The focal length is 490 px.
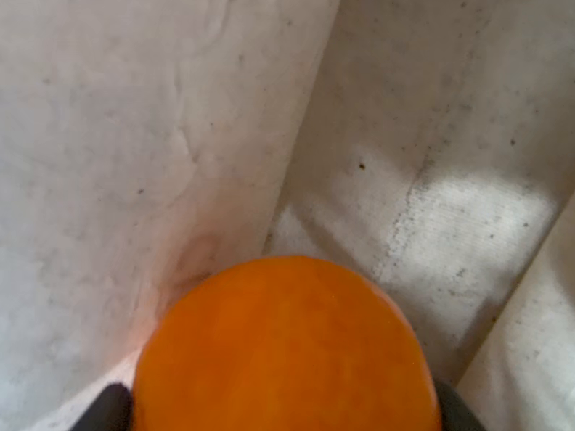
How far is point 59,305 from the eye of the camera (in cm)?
9.0

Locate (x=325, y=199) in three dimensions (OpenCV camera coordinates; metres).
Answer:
(0.012, -0.006, 0.155)

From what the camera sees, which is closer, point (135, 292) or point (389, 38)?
point (135, 292)

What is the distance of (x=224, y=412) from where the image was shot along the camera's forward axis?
3.20 inches

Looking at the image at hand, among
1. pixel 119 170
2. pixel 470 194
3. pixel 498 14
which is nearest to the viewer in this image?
pixel 119 170

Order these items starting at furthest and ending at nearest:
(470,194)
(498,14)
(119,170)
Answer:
(470,194) > (498,14) > (119,170)

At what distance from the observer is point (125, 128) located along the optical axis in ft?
0.26

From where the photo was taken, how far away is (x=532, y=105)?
0.13m

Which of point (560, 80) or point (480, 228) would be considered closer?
point (560, 80)

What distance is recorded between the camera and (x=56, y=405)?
10.3 centimetres

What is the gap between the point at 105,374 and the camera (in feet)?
0.36

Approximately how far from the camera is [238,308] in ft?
0.29

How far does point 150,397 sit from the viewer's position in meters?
0.09

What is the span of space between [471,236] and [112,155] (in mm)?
106

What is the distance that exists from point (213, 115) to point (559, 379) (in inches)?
4.02

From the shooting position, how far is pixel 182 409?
0.08m

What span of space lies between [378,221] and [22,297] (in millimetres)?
99

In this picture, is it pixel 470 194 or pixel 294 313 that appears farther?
pixel 470 194

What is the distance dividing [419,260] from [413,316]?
0.058 feet

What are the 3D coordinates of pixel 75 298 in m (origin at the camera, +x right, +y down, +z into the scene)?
(-0.039, 0.014, 0.091)

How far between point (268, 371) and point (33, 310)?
0.136ft

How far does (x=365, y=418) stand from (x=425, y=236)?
76 mm

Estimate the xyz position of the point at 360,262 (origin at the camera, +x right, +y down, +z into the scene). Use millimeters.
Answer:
(23, 12, 158)
